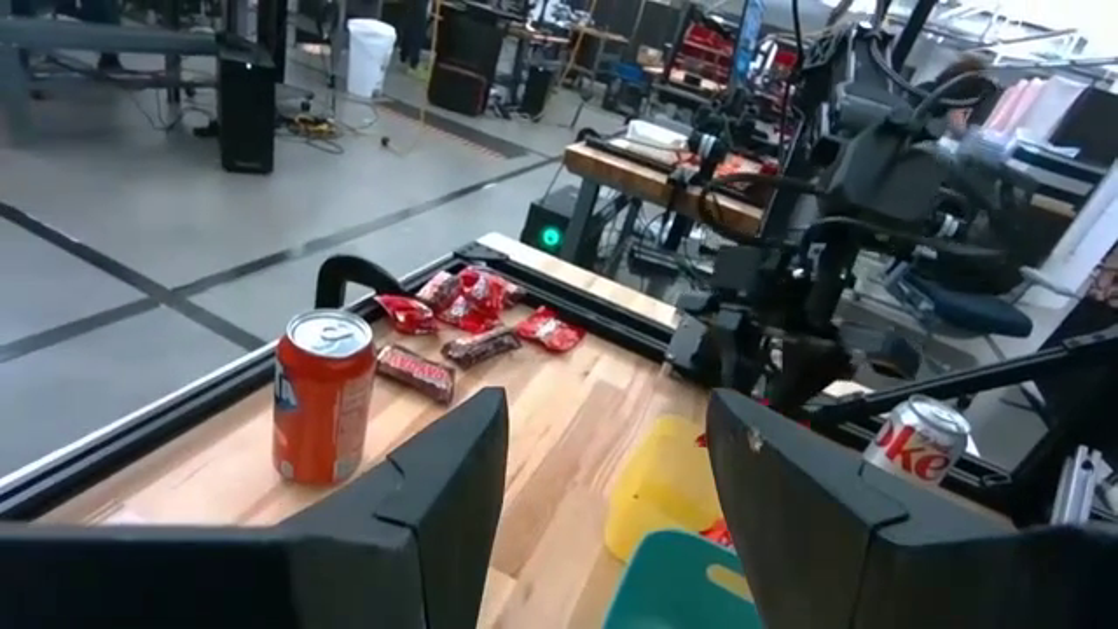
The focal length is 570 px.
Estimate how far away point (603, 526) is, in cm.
46.5
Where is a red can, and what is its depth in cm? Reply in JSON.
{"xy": [327, 393], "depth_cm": 37.3}
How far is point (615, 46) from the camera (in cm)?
495.2
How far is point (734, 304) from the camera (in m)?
0.460
